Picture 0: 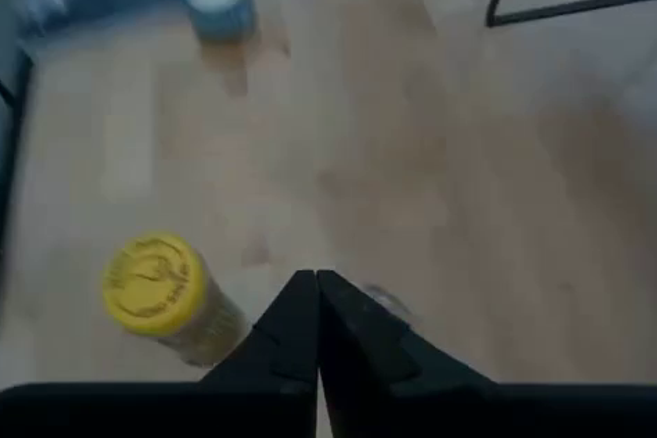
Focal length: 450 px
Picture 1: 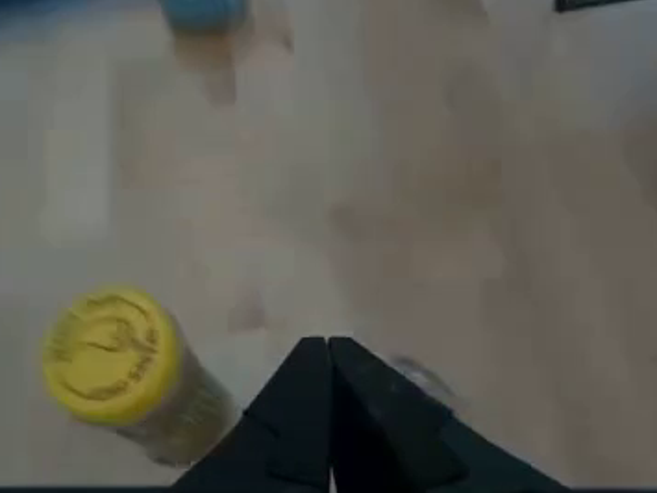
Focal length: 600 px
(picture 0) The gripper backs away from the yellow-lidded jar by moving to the right.
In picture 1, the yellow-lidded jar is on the left.
